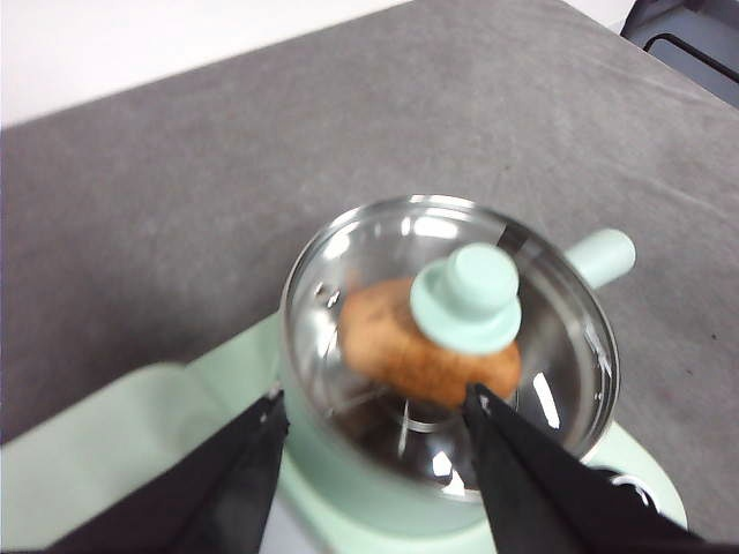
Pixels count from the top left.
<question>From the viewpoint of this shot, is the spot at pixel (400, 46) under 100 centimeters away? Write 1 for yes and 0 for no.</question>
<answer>1</answer>
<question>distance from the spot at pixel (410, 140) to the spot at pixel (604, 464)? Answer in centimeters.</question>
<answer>approx. 35.4 centimeters</answer>
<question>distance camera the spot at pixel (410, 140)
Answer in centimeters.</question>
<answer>approx. 53.9 centimeters</answer>
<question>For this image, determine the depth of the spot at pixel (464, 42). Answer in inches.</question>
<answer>approx. 26.2 inches</answer>
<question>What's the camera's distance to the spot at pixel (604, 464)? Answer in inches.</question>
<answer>approx. 12.3 inches</answer>
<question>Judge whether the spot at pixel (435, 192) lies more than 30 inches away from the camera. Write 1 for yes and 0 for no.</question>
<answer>0</answer>
